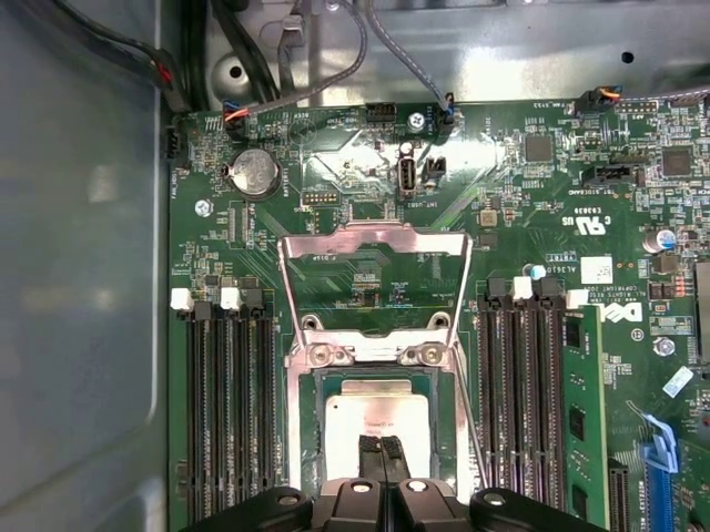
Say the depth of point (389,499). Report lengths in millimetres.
Depth: 117 mm.
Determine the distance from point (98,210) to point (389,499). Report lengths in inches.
About 5 in.
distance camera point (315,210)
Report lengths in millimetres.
About 192 mm from the camera.
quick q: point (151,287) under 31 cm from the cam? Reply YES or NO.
YES
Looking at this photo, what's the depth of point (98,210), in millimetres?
Approximately 150 mm.
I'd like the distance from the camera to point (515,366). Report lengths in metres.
Somewhere near 0.18 m.
